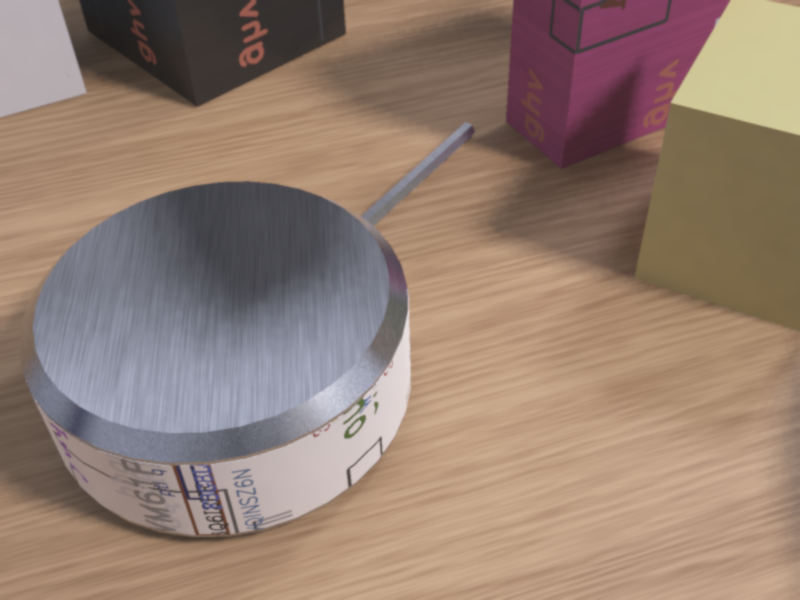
Checking point x=578, y=367 against the can near x=221, y=356, the one with less depth is the can near x=221, y=356.
Checking point x=216, y=246 against point x=120, y=29, the one with less depth is point x=216, y=246.
Point x=786, y=119 lies at roughly 21 cm from the camera.
The estimated depth of point x=343, y=565 from the camera is 20 cm.
The camera is separated from point x=172, y=311 by 20 cm.
